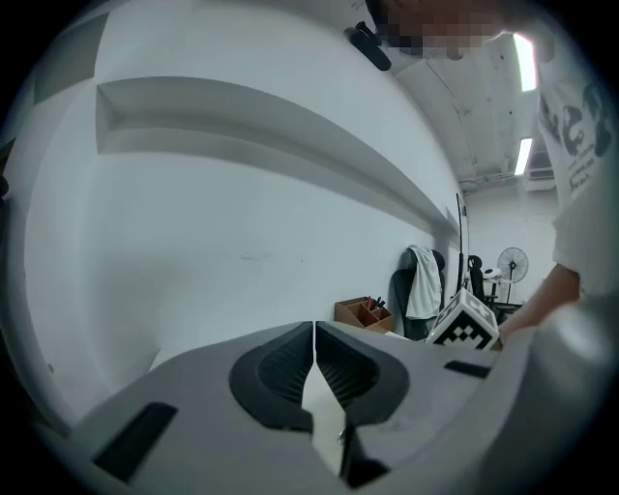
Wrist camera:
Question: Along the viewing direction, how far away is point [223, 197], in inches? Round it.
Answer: 15 in

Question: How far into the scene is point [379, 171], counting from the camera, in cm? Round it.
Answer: 63 cm

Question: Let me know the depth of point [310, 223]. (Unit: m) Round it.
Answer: 0.53 m

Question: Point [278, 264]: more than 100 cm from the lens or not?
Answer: no

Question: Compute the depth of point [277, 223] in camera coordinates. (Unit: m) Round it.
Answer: 0.46 m

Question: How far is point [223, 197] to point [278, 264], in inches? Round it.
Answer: 10 in

